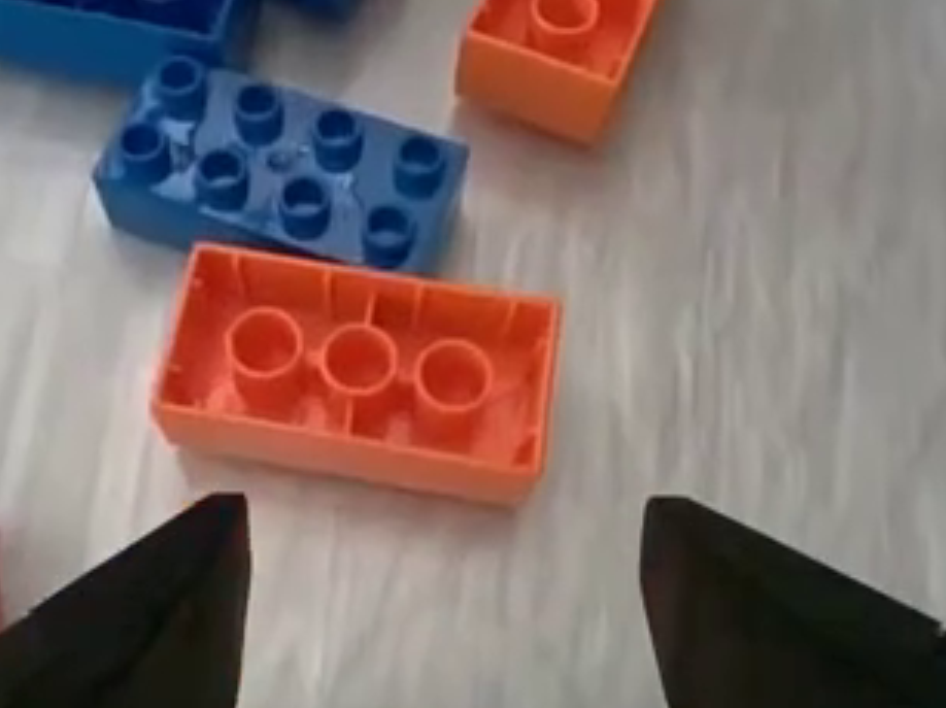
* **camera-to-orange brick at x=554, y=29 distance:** 19.0 cm
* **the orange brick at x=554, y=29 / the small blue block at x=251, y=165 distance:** 6.3 cm
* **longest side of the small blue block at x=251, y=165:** 6.3 cm
